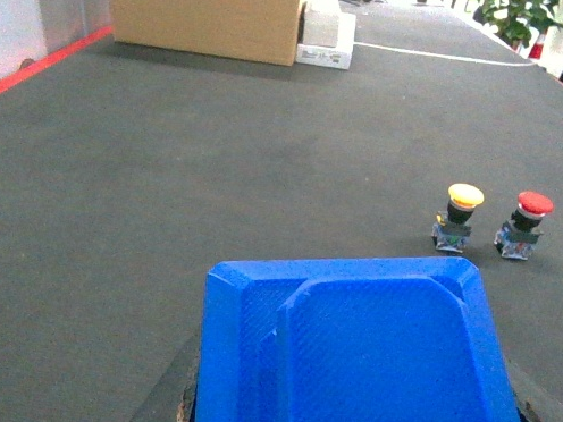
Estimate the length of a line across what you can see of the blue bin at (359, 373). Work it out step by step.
Real size ~ 4.6 cm
Edges: (200, 373), (505, 373)
Apparent size = 505 - 200 = 305 px
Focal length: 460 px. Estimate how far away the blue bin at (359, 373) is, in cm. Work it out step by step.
Depth = focal length * real size / apparent size = 460 * 4.6 / 305 = 6.9 cm
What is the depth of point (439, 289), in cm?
7.0
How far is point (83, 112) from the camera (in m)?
0.79
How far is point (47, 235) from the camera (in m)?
0.51
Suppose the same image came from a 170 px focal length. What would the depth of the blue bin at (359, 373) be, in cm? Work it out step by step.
Depth = focal length * real size / apparent size = 170 * 4.6 / 305 = 2.6 cm
